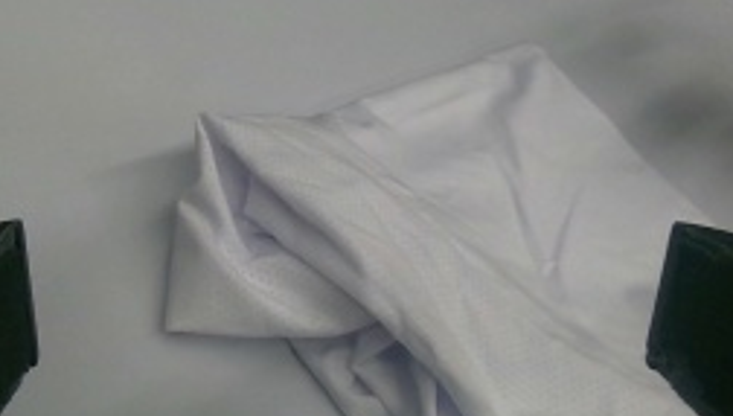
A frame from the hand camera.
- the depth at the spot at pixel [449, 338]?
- 0.189 meters.
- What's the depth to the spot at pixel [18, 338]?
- 0.077 meters.
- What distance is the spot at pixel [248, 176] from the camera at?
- 0.198 meters.
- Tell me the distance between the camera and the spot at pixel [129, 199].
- 0.204 meters.
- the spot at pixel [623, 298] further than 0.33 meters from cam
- No.
